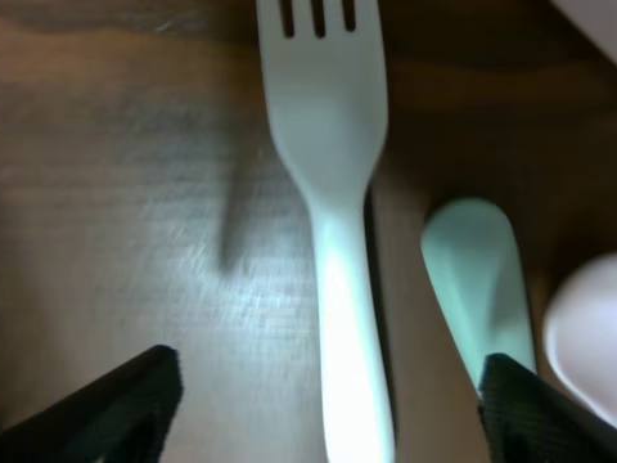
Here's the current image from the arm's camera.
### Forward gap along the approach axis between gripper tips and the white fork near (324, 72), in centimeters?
2.7 cm.

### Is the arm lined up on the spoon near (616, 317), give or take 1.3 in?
No.

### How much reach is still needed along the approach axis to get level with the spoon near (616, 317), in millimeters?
22 mm.

